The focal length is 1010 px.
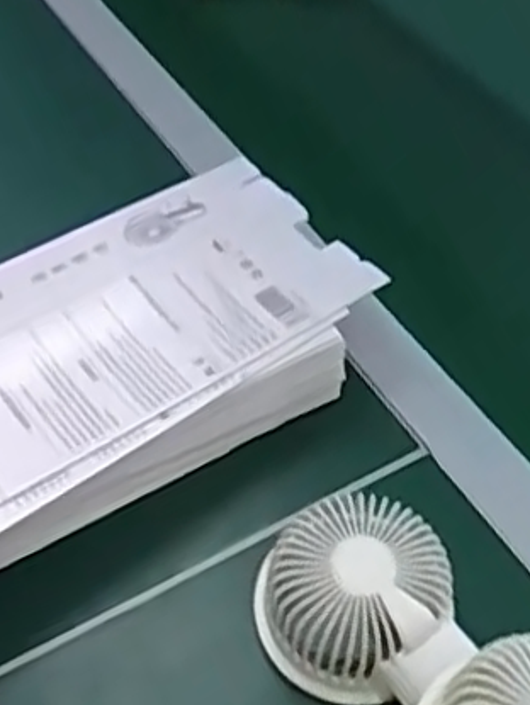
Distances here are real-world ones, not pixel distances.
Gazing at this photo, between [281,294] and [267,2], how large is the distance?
1.654 feet

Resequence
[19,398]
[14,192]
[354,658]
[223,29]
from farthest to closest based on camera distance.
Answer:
[14,192] > [223,29] > [19,398] > [354,658]

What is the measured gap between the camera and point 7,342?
0.523 meters

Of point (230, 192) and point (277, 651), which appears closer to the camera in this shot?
point (277, 651)

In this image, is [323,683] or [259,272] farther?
[259,272]

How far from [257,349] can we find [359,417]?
2.94 inches

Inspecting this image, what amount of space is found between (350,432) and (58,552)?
162mm

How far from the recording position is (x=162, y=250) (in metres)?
0.570

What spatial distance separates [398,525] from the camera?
0.465 metres

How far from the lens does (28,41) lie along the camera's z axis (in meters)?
1.172

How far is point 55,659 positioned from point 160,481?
0.099 metres

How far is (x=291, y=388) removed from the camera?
1.729 ft

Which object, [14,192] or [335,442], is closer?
[335,442]

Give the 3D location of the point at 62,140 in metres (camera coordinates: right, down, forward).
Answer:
(-0.290, -0.304, 1.434)

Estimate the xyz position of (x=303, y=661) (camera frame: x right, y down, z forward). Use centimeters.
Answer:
(1.7, 13.4, 44.8)

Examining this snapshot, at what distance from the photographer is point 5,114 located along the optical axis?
133.8 centimetres

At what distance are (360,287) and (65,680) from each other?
0.793ft

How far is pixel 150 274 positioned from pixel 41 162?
3.192ft

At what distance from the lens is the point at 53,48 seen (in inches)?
47.61

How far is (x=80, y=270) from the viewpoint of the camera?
0.564 meters

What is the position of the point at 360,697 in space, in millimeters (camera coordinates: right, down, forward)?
(42, 150, 447)

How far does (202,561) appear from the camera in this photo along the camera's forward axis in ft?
1.644

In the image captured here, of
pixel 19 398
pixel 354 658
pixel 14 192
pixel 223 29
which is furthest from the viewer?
pixel 14 192
